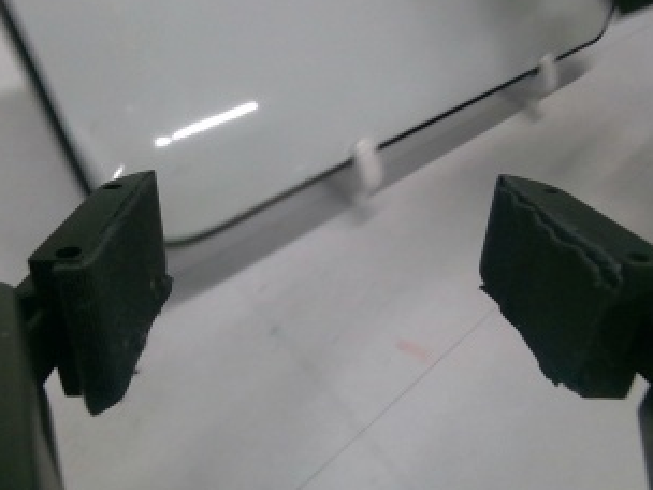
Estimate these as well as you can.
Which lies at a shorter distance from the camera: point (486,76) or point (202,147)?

Point (202,147).

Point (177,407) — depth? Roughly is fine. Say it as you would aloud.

Six inches.

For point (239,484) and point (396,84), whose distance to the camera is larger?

Point (396,84).

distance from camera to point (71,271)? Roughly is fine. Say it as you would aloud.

Three inches.

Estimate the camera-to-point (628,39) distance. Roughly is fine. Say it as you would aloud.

Seventeen inches.

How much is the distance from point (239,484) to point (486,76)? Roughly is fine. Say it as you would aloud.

Nine inches.

